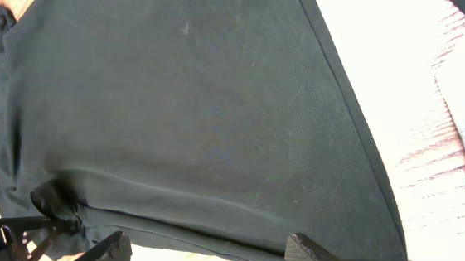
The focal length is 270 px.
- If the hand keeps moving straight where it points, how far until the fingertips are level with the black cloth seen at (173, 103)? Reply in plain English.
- Along the tool axis, the black cloth seen at (173, 103) sits beyond the tool tip by 20.9 centimeters.
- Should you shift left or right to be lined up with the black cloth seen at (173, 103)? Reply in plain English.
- To line up with the black cloth seen at (173, 103), the gripper must shift left.
